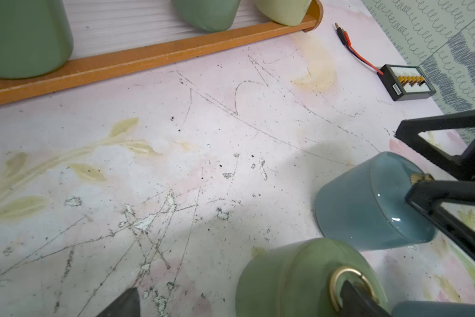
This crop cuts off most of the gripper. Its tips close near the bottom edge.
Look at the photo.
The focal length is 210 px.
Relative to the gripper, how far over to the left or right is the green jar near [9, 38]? 13.6 cm to the left
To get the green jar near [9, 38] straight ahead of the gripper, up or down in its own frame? up
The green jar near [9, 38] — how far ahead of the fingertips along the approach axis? 8.2 cm
